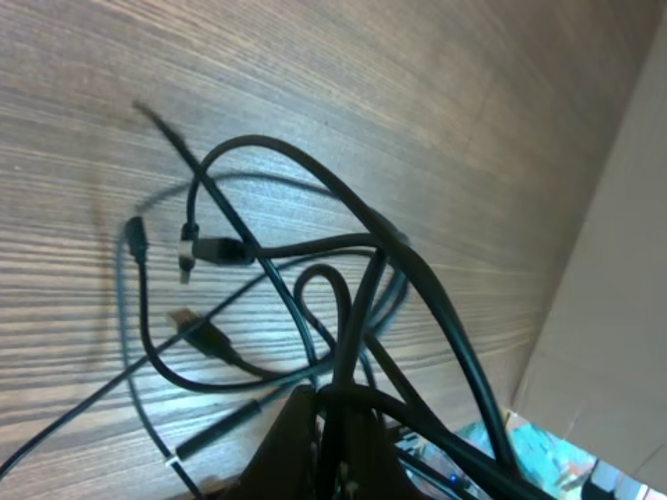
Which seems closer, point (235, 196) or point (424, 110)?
point (235, 196)

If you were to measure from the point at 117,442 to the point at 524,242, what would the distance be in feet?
1.939

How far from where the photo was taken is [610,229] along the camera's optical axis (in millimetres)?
806

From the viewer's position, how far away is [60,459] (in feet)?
0.955

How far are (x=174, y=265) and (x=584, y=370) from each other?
2.604ft

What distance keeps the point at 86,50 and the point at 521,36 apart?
44.9 centimetres

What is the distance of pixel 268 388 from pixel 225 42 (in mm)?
283

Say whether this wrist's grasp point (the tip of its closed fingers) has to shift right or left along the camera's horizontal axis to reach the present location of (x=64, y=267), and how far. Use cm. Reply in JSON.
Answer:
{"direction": "left", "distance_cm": 15.2}

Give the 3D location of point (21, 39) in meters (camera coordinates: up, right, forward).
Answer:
(0.100, -0.148, 0.210)

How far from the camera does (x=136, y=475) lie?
13.27 inches

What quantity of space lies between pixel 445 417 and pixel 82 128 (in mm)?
639

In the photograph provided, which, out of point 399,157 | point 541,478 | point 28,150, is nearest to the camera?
point 28,150

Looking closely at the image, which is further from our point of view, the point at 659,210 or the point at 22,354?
the point at 659,210

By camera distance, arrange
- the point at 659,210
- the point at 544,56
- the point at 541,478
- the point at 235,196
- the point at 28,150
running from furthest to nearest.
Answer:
the point at 541,478, the point at 659,210, the point at 544,56, the point at 235,196, the point at 28,150

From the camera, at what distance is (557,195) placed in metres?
0.711

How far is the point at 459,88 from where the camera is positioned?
452mm

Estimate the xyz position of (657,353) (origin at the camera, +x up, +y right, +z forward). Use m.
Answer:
(-0.172, 0.540, 0.745)

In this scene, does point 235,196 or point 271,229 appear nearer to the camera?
point 235,196

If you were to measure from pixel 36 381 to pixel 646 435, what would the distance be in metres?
0.884

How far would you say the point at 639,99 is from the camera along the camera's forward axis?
79.0 centimetres

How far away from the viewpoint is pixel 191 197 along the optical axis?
0.295 metres

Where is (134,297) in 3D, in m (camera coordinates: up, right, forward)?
(-0.031, -0.129, 0.290)

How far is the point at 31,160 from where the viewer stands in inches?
8.98

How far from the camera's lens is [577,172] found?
2.413 ft

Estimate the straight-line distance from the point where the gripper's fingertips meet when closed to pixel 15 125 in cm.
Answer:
22.0

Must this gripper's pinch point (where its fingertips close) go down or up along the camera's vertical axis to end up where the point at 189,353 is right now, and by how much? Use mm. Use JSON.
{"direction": "down", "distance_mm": 43}

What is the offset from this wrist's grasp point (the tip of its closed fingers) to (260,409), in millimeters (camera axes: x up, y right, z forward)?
(-110, -64, 311)
